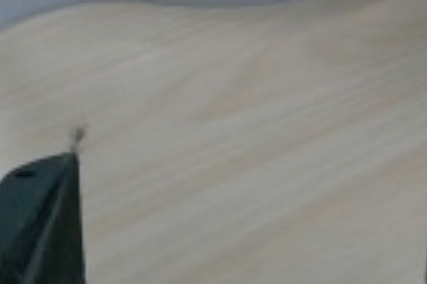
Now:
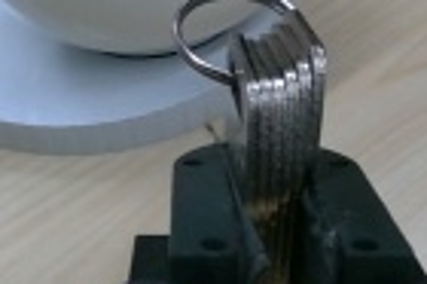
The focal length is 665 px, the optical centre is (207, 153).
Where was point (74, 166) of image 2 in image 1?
[203, 13]
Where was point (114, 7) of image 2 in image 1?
out of view
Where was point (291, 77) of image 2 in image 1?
moved
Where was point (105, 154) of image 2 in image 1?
[230, 7]
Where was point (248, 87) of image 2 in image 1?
moved
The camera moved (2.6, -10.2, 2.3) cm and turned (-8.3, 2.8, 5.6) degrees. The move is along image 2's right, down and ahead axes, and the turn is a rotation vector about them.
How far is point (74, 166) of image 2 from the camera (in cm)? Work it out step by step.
In image 1: (203, 13)
Lens distortion: small
Corrected for the turn = (203, 13) rotated by (8.3, -2.8, -5.6) degrees = (150, -89)
Disparity in y = -89 - 166 = -255 px
Pixels from centre = -89 - 153 = -242 px
Depth = (focal length · move down - pixels from centre · move ahead) / disparity = (665 · (-10.2) - (-242) · 2.3) / (-255) = (-6783 - (-556.6)) / (-255) = -6226.4 / (-255) = 24.4 cm
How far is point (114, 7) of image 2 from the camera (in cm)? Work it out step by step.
In image 1: out of view, so can't triangulate
Depth by eye ≈ 21.3 cm
